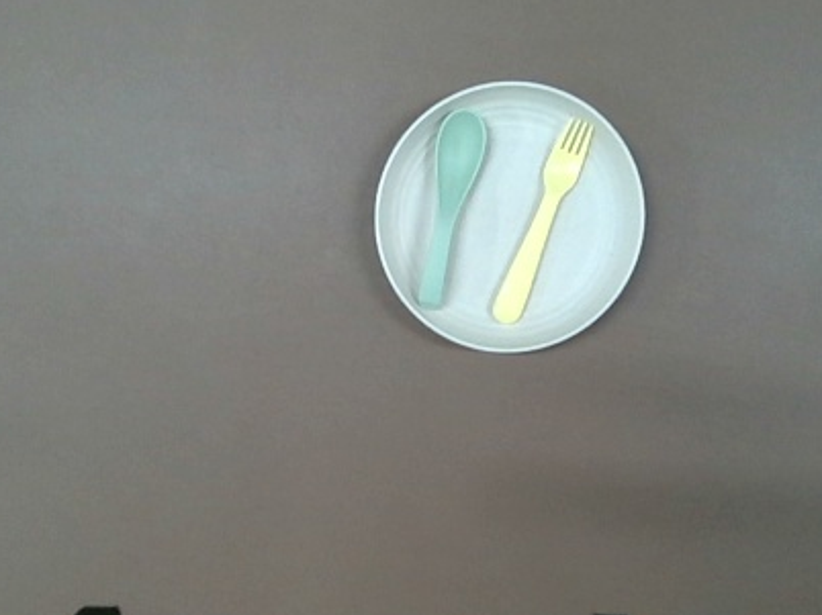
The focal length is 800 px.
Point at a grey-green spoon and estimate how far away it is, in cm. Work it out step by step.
Position in the image: (463, 135)
Edges: (438, 305), (466, 110)
Span in pixels = √((466 − 438)² + (305 − 110)²) = 197 px
Physical span ≈ 14.6 cm
Distance = focal length × physical span / span in pixels = 800 × 14.6 / 197 = 59.3 cm
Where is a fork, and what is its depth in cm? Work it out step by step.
Position in the image: (571, 148)
Edges: (505, 324), (580, 120)
Span in pixels = √((580 − 505)² + (324 − 120)²) = 217 px
Physical span ≈ 16.2 cm
Distance = focal length × physical span / span in pixels = 800 × 16.2 / 217 = 59.7 cm
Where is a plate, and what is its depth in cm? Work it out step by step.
Position in the image: (594, 244)
Edges: (509, 82), (509, 352)
Span in pixels = 352 − 82 = 270 px
Physical span ≈ 20.2 cm
Distance = focal length × physical span / span in pixels = 800 × 20.2 / 270 = 59.9 cm
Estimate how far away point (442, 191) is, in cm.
59.8
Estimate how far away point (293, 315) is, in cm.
62.3
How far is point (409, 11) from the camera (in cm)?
59.4
